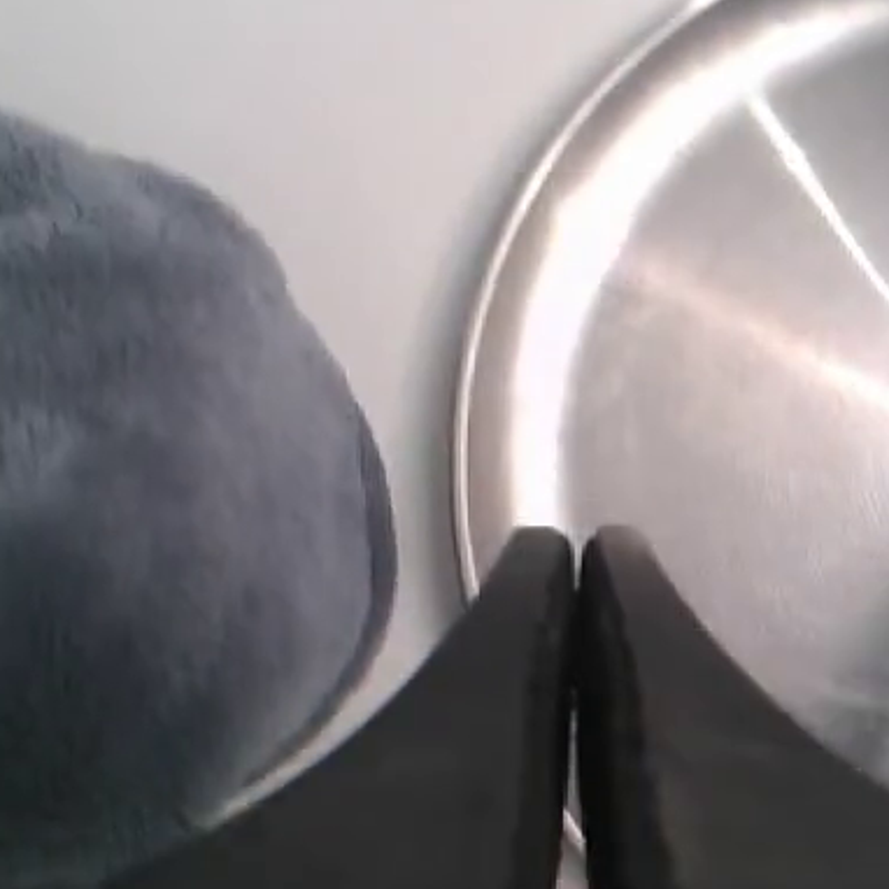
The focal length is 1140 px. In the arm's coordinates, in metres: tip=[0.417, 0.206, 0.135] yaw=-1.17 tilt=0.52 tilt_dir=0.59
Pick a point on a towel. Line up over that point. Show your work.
Towel: at (105, 522)
Spot straight below the gripper: (622, 594)
Gap right in the picture ≈ -0.083 m
Gap up in the picture ≈ 0.014 m
Picture right, in the arm's axes = (cos(yaw), sin(yaw)) = (cos(-1.17), sin(-1.17)) = (0.390, -0.921)
Picture up, in the arm's axes = (-sin(yaw), cos(yaw)) = (0.921, 0.390)
Move = gap right * picture right + gap up * picture up = -0.083 * (0.390, -0.921) + 0.014 * (0.921, 0.390) = (-0.019, 0.082) m
Target = tip + move = (0.417, 0.206) + (-0.019, 0.082) = (0.398, 0.288) m
Length of the move = sqrt((-0.019)^2 + 0.082^2) = 0.084 m
Lined up before the move (within 0.02 m)? 0.084 >= 0.02, so no
